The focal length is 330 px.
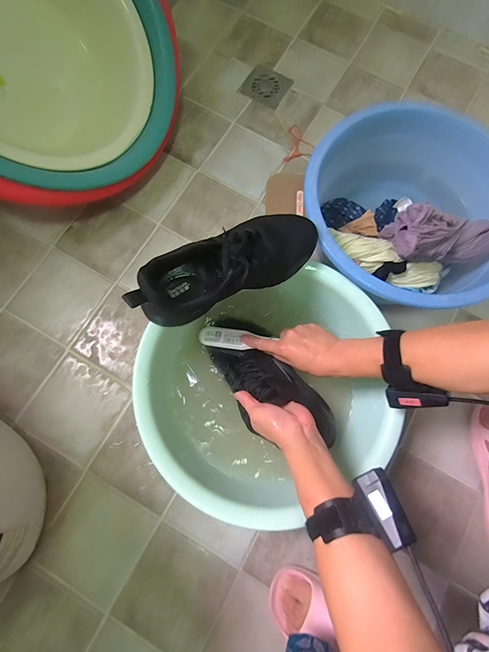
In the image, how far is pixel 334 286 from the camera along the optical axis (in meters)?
0.522

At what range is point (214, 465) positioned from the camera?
20.48 inches

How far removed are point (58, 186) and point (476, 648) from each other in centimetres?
74.1

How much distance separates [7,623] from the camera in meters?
0.509

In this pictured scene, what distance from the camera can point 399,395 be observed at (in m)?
0.419

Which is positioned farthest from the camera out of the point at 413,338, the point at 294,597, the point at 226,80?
the point at 226,80

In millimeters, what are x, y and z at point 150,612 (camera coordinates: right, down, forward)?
(-147, 450, 513)

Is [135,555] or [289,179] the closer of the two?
[135,555]

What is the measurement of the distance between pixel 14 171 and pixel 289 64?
66.5 centimetres

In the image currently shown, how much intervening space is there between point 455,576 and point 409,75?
1.046 metres

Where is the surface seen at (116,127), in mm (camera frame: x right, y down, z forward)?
(-277, -431, 708)

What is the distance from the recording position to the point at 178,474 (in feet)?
1.465

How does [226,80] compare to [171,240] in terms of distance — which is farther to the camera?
[226,80]

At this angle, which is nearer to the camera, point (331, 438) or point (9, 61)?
point (331, 438)

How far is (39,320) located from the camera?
2.042ft

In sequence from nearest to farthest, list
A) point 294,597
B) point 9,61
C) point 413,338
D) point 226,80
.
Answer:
1. point 413,338
2. point 294,597
3. point 9,61
4. point 226,80

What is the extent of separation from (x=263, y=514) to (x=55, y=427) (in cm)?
39.4

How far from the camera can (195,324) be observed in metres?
0.558

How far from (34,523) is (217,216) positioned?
2.065ft

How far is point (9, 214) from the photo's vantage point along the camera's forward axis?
66.4 cm

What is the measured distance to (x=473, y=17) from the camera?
2.731ft

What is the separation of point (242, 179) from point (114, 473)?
0.630 m

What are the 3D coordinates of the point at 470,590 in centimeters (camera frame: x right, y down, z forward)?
(36.3, 42.5, 52.5)
